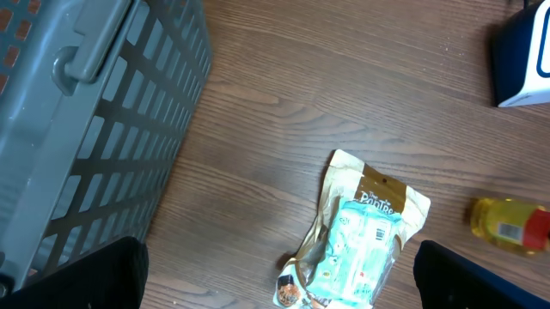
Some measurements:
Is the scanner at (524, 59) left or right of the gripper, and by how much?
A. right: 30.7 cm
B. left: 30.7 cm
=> A. right: 30.7 cm
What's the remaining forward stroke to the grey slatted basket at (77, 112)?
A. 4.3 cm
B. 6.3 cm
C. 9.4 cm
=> B. 6.3 cm
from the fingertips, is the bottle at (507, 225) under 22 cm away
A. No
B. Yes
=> A. No
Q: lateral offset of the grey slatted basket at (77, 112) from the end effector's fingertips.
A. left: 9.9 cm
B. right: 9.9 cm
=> A. left: 9.9 cm
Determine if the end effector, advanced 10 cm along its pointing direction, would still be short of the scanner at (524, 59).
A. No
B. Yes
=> B. Yes
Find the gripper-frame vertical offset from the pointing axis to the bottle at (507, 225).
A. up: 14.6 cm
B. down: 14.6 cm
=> B. down: 14.6 cm
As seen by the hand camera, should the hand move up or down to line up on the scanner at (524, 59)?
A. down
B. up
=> B. up
